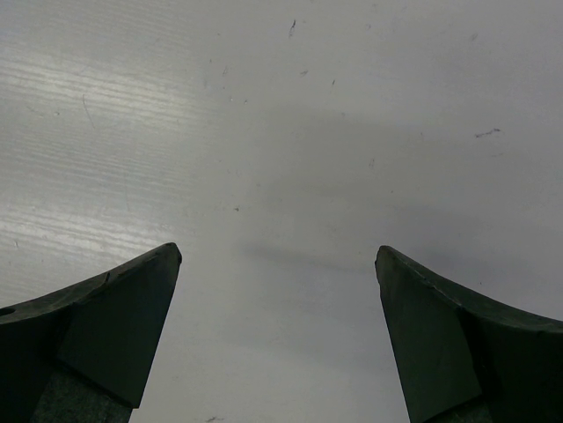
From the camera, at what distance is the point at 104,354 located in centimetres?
9.2

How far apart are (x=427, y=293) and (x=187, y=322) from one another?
18.9 centimetres

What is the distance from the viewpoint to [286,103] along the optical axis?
22.4 centimetres

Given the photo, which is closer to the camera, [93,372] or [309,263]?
[93,372]

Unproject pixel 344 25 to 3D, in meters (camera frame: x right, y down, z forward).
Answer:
(0.036, -0.118, 0.220)

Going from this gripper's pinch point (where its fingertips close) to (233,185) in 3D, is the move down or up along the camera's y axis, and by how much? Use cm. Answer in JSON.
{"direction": "up", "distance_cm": 3.4}

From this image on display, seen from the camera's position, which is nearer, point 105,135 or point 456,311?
point 456,311

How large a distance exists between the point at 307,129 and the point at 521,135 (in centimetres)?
14.9

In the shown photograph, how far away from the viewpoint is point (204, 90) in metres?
0.220

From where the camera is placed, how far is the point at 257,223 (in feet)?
0.763

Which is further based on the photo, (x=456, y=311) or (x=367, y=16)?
(x=367, y=16)

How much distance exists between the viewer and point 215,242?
0.763 feet

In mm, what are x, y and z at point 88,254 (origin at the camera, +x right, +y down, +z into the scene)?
(-133, 30, 228)

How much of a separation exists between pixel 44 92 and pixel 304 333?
23.2cm

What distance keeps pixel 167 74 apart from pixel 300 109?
0.285 ft

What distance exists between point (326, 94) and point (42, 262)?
21.8cm

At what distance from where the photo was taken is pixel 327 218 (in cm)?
23.5

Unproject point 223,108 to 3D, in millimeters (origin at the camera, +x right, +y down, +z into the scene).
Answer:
(-42, -65, 222)

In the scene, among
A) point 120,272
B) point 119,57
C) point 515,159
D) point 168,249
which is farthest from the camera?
point 515,159

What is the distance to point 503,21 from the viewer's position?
0.225 metres

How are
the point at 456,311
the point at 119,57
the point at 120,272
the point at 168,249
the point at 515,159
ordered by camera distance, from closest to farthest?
the point at 456,311, the point at 120,272, the point at 168,249, the point at 119,57, the point at 515,159

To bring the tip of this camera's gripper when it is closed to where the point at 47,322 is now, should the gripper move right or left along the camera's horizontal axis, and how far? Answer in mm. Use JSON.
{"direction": "left", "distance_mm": 45}

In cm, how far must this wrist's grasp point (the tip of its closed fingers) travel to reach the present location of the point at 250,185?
8.9

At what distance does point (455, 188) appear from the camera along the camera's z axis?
0.238 meters

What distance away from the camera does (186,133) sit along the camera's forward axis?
0.222 m

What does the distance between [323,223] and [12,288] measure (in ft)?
0.697

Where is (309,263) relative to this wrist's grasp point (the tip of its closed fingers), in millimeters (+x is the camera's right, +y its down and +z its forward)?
(20, 19, 89)
